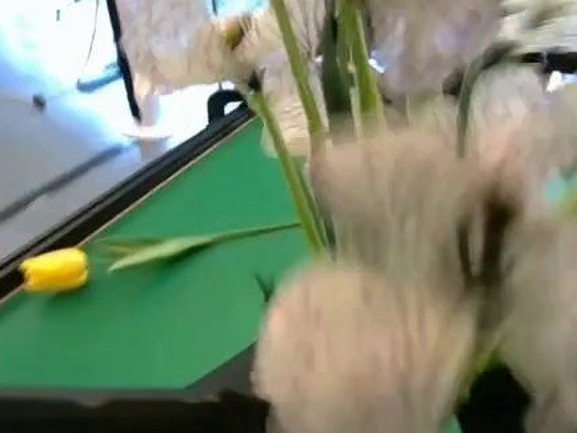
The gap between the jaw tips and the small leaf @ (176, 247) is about 14 inches.
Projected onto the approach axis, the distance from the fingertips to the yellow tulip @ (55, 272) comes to 9 inches.
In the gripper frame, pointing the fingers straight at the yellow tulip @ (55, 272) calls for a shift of 10 inches left and 4 inches down.
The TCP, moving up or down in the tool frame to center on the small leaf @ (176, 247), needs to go 4 inches down.
